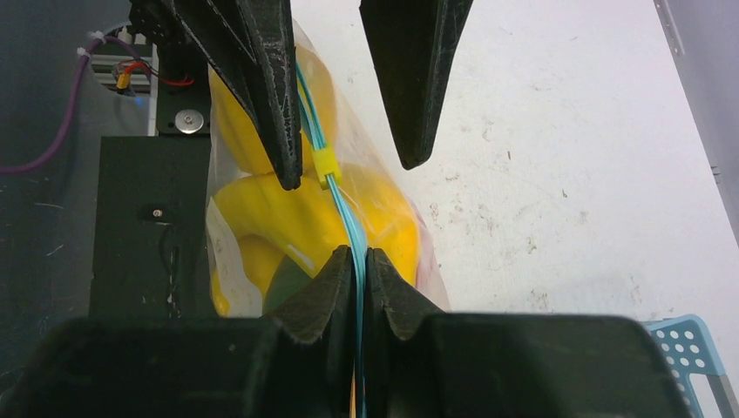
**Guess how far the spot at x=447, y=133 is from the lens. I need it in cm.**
49.4 centimetres.

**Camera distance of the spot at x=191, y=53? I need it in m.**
0.392 metres.

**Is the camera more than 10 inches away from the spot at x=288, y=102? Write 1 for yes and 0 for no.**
0

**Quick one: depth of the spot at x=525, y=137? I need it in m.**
0.521 metres.

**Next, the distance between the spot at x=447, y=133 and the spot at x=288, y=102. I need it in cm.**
41.1 centimetres.

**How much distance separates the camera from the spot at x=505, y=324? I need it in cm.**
3.3 centimetres.

